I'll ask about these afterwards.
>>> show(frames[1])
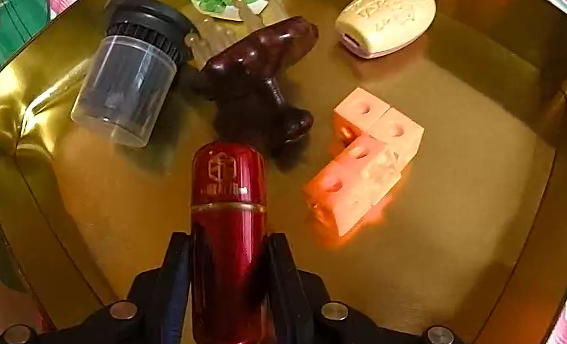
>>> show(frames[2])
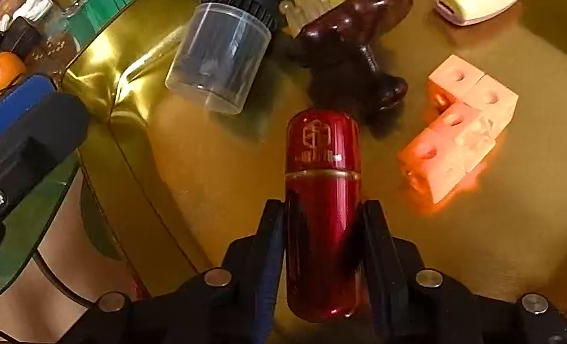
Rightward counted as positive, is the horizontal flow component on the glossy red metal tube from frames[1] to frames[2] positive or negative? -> positive
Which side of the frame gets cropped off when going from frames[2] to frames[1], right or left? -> left
